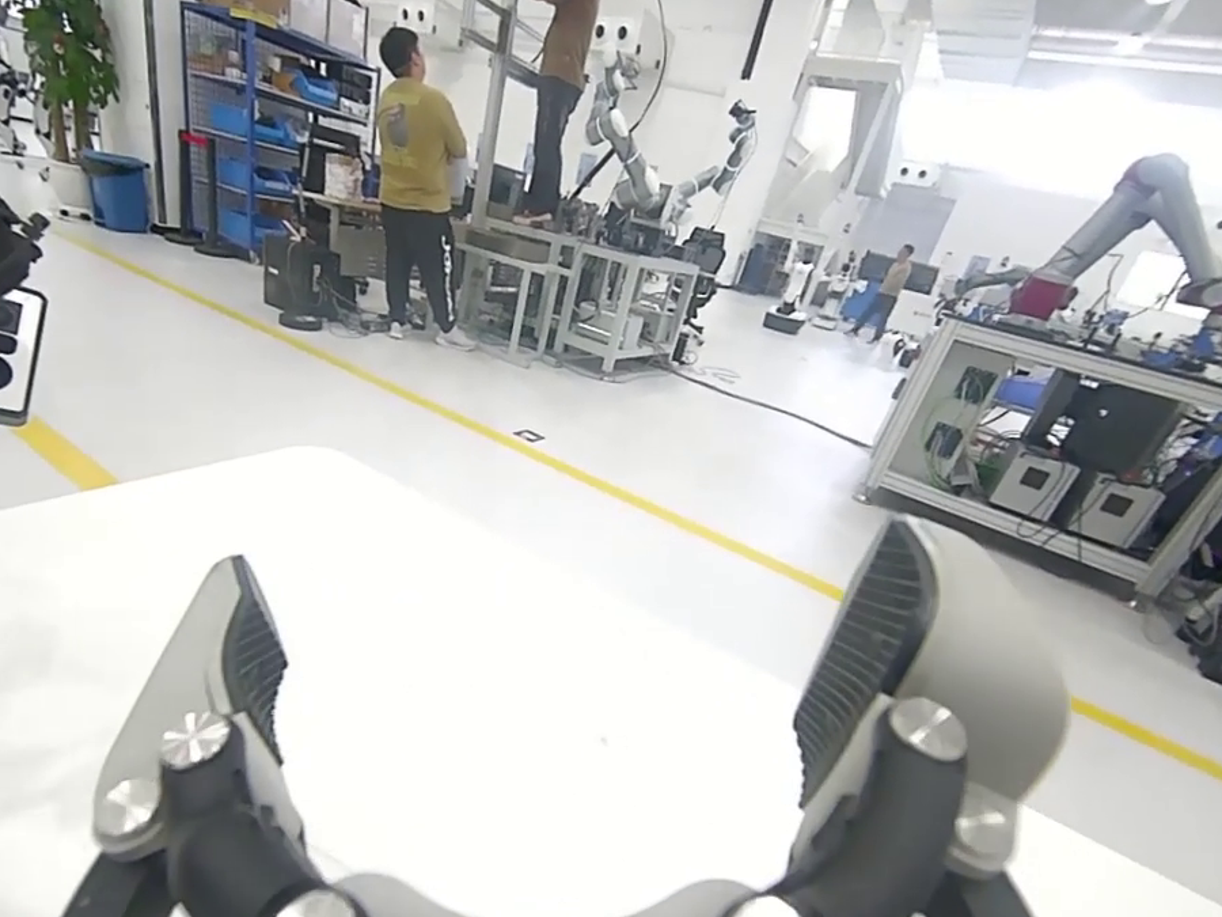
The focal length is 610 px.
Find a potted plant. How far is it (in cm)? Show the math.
Location: (69, 46)
Opposite edges: (25, 41), (105, 18)
Size in the image = sqrt((105 - 25)**2 + (41 - 18)**2) = 83 px
Actual size ~ 54.4 cm
Depth = focal length * actual size / size in the image = 610 * 54.4 / 83 = 399.8 cm
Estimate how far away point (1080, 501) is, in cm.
262.5
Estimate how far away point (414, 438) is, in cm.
263.8
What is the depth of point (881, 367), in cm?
568.1
